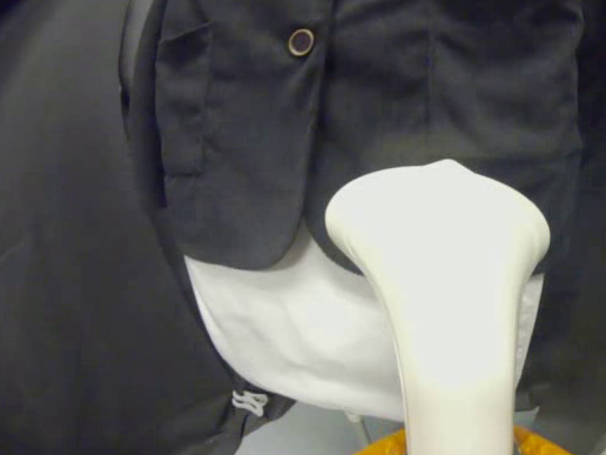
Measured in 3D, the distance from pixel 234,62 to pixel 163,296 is 899 millimetres.
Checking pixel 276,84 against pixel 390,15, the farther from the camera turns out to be pixel 276,84.
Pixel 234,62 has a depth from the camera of 280 millimetres.
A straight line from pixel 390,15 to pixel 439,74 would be 62 millimetres long.
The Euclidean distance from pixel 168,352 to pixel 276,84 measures 1046 millimetres.
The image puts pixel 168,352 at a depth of 1073 millimetres.
